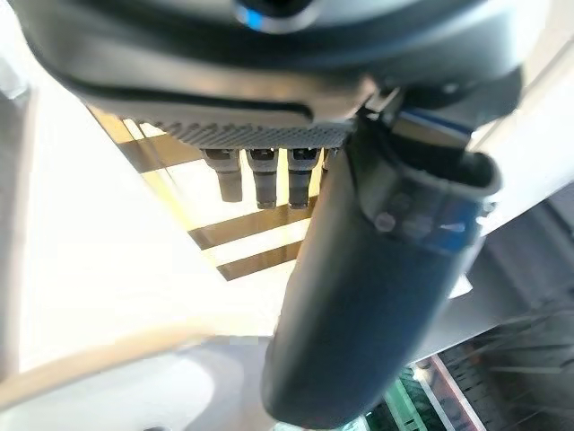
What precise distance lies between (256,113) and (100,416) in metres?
0.20

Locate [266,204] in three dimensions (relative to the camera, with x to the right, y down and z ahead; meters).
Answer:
(-0.016, -0.013, 0.156)

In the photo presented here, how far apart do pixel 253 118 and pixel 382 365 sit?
68mm

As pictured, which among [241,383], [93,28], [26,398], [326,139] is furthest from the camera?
[241,383]

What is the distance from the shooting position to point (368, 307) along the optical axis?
0.207ft

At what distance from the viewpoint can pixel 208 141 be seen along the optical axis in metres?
0.08

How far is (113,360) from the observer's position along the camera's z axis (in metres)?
0.14

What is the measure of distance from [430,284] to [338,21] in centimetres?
5.1

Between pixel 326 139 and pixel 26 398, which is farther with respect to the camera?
pixel 26 398

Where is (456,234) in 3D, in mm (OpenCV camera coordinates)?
(32, 2, 53)

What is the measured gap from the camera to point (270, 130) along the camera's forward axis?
0.222 ft

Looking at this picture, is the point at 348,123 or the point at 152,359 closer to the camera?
the point at 348,123

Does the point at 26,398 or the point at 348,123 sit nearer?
the point at 348,123

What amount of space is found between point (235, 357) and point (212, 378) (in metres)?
0.02

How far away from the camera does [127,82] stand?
46 millimetres

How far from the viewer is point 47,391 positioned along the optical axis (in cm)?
13.1

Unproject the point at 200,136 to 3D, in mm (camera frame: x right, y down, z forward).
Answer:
(-25, -24, 72)

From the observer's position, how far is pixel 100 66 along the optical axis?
0.143 ft

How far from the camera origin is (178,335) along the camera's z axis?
0.15 meters

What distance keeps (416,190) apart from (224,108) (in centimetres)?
3.9

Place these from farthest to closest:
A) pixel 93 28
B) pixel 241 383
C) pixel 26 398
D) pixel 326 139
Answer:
pixel 241 383, pixel 26 398, pixel 326 139, pixel 93 28

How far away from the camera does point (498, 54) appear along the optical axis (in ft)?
0.14
